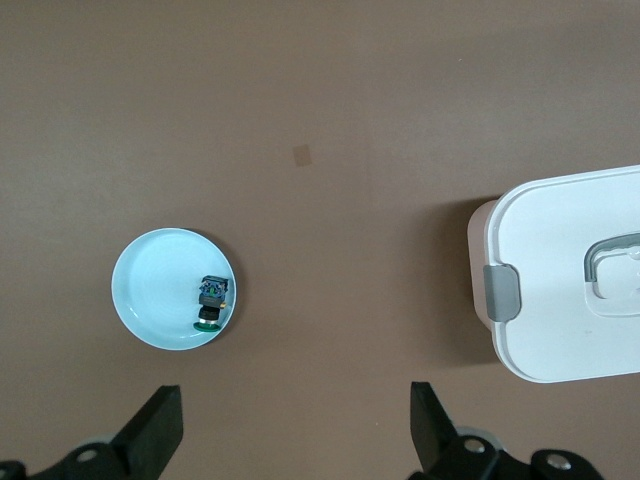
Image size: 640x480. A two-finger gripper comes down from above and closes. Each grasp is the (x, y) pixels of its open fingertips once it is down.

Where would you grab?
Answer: [[192, 315], [212, 345]]

